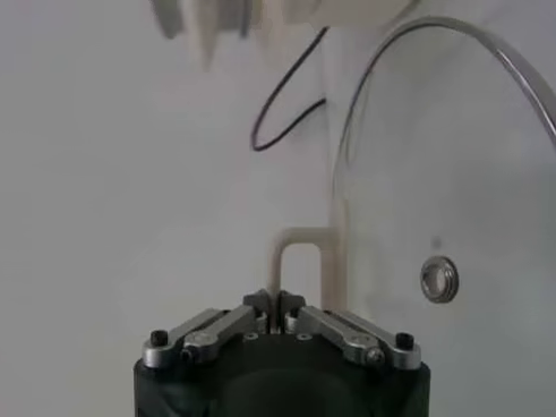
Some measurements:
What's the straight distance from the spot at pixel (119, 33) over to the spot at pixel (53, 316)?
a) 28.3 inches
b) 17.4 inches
b) 17.4 inches
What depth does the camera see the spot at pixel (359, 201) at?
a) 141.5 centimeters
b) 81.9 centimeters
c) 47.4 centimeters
c) 47.4 centimeters
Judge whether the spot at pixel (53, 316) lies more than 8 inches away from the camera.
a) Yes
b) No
a) Yes
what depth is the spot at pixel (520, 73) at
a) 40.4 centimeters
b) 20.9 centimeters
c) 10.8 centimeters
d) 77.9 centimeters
b) 20.9 centimeters
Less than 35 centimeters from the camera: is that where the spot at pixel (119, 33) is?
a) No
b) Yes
a) No
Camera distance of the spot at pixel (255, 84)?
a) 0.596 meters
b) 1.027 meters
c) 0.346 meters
a) 0.596 meters
